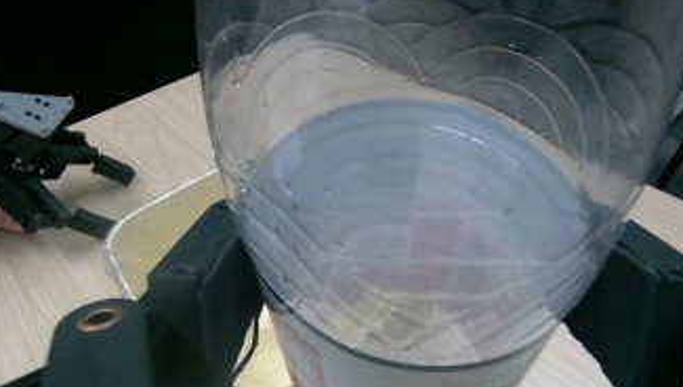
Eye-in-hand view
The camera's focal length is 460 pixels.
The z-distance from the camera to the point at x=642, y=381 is 7.0 cm.
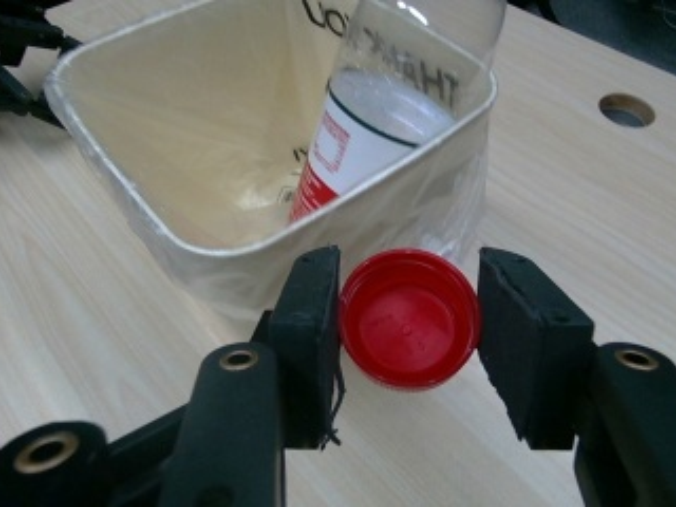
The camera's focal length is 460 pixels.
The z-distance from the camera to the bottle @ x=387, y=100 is 18.4 cm.
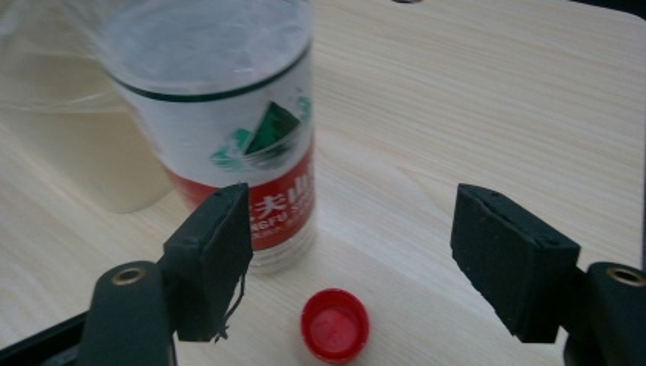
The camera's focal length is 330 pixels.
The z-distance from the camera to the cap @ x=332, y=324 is 16.3 cm.
